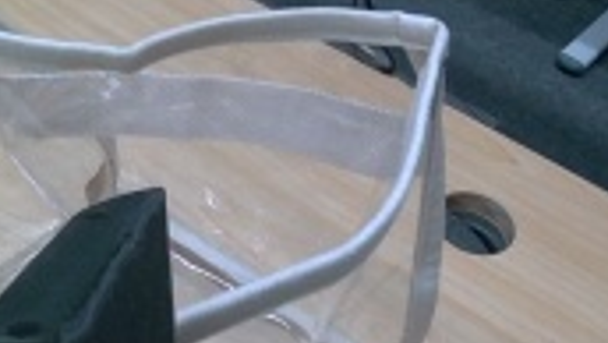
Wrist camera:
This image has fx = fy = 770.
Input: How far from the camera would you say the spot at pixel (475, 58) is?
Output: The depth is 63.7 inches.
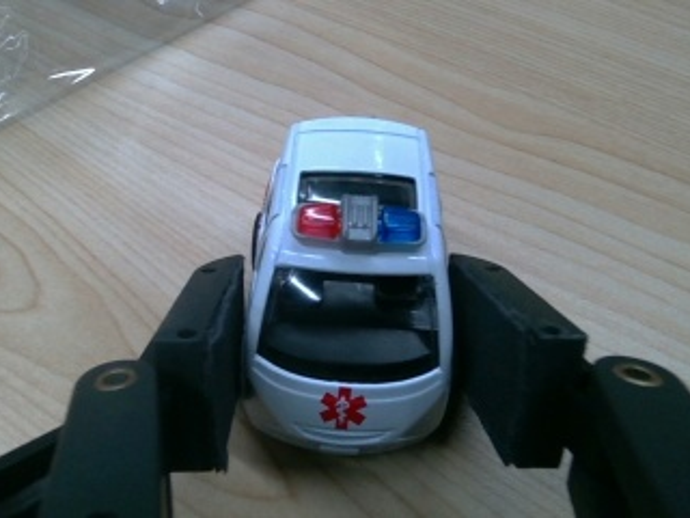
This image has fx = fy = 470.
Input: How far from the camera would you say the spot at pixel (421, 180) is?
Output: The depth is 3.5 inches.
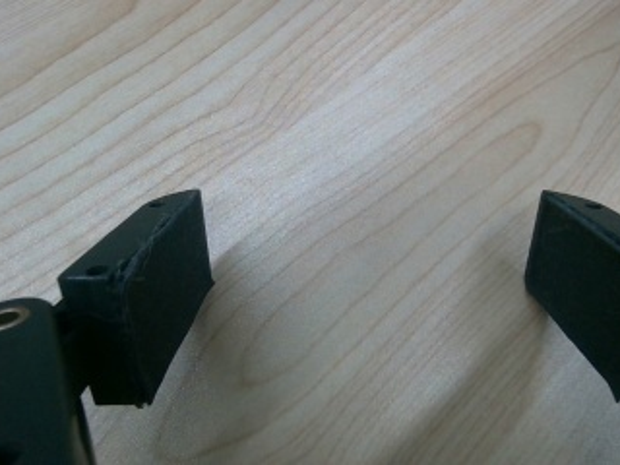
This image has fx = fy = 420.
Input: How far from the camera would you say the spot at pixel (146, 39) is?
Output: The depth is 5.3 inches.
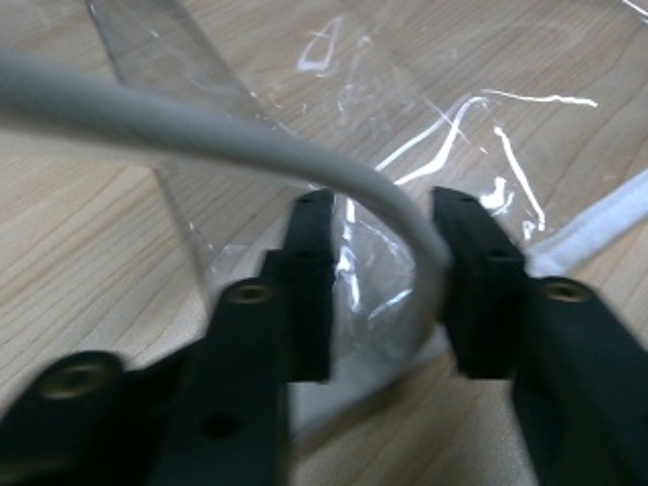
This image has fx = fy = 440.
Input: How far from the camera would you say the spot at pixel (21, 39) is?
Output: The depth is 8.4 inches.
